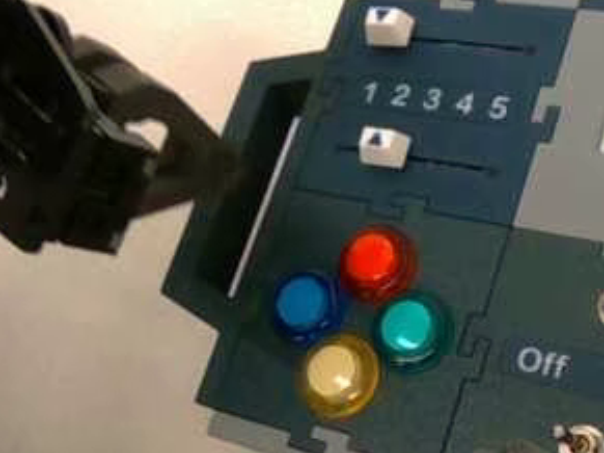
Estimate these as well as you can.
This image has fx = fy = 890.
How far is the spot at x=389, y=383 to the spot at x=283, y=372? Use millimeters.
46 millimeters
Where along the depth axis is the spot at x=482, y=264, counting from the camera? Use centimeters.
33.9 centimeters
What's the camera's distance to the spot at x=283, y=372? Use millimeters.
358 millimeters
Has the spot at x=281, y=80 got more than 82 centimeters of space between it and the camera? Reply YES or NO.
NO
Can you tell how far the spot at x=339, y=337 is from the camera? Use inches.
13.8 inches
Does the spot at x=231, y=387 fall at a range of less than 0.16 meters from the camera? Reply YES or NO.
NO
